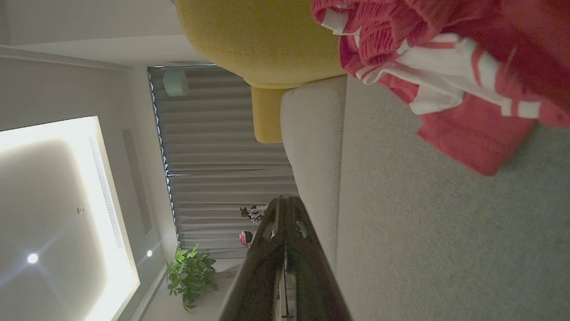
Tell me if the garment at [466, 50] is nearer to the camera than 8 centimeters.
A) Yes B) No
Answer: B) No
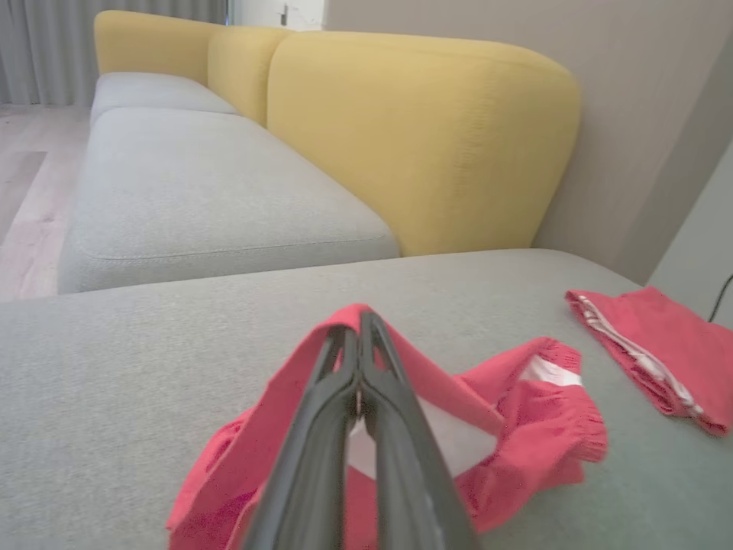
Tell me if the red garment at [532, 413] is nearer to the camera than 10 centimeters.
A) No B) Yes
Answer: A) No
